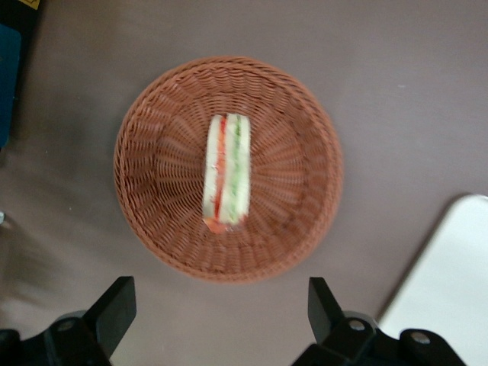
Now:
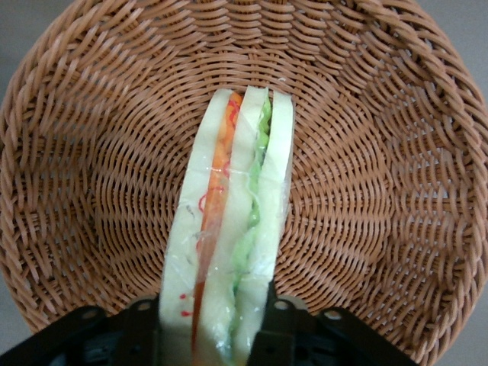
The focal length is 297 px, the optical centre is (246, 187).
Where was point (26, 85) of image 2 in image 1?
[130, 120]
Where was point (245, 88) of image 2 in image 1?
[226, 114]
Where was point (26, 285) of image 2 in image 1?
[131, 211]
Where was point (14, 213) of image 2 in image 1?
[125, 177]
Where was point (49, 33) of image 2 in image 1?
[140, 98]
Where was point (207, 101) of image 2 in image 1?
[209, 120]
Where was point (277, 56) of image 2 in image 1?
[241, 95]
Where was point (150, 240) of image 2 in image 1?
[184, 191]
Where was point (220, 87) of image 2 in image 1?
[215, 113]
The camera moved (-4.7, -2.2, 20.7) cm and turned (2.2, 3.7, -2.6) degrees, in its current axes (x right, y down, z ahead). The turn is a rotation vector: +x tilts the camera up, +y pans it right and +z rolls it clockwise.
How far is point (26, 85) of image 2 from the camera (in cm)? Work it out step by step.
In image 1: (130, 120)
Lens distortion: small
With the camera's turn undone = (130, 120) rotated by (-2.2, -3.7, 2.6) degrees = (111, 125)
Shift in x = 111 − 26 = 85 px
Pixels from centre = 111 − 246 = -135 px
Depth = (focal length × move right − pixels from centre × move ahead) ÷ shift = (297 × (-4.7) − (-135) × 20.7) ÷ 85 = (-1395.9 − (-2794.5)) ÷ 85 = 1398.6 ÷ 85 = 16.5 cm
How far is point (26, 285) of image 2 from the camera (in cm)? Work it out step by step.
In image 1: (131, 211)
Lens distortion: small
With the camera's turn undone = (131, 211) rotated by (-2.2, -3.7, 2.6) degrees = (107, 217)
Shift in x = 107 − 26 = 81 px
Pixels from centre = 107 − 246 = -139 px
Depth = (focal length × move right − pixels from centre × move ahead) ÷ shift = (297 × (-4.7) − (-139) × 20.7) ÷ 81 = (-1395.9 − (-2877.3)) ÷ 81 = 1481.4 ÷ 81 = 18.3 cm
